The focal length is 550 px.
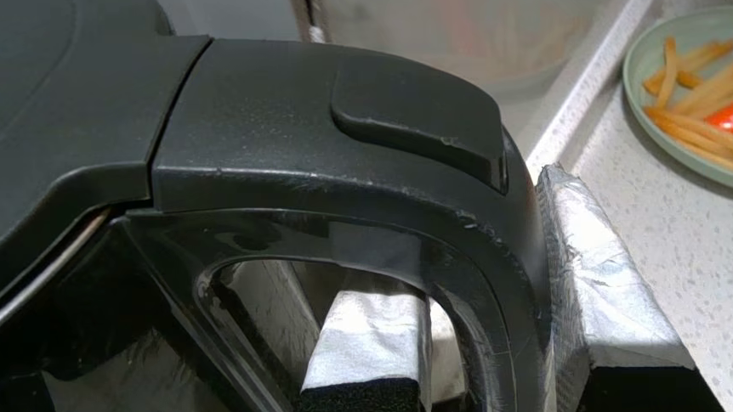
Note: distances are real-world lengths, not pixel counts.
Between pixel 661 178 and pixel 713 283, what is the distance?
8.2 cm

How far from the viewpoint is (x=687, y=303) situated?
0.284 m

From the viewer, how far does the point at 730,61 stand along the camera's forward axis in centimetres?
38.2

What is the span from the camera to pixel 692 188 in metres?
0.332

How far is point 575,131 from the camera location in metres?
0.336

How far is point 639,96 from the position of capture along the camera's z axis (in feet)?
1.232

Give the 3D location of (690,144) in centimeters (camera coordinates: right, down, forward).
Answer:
(21.2, -4.0, 33.8)

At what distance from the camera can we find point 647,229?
0.320 metres

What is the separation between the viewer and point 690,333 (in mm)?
272

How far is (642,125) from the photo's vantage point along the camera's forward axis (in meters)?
0.352

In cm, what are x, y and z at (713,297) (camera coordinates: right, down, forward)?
(19.2, 5.1, 28.3)

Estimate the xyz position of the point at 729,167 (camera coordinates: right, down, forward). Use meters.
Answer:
(0.224, -0.024, 0.317)

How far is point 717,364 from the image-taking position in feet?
0.848
